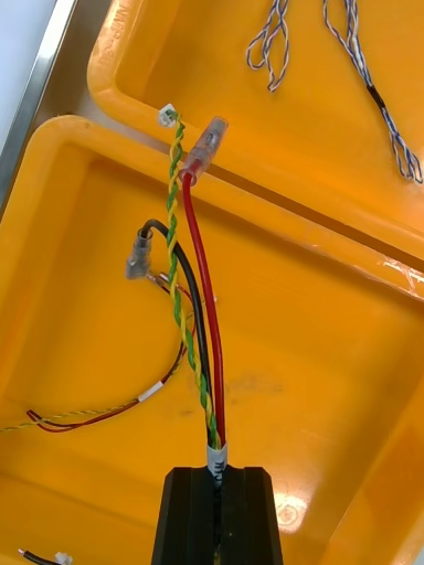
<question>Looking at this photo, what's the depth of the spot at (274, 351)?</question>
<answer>34.3 centimetres</answer>
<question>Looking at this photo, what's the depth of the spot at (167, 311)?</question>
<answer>33.4 centimetres</answer>
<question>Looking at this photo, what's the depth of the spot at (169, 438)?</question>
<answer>35.8 centimetres</answer>
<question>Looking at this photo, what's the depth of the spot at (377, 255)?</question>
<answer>26.1 centimetres</answer>
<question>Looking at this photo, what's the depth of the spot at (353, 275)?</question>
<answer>33.1 centimetres</answer>
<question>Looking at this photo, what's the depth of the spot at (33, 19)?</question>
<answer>28.5 centimetres</answer>
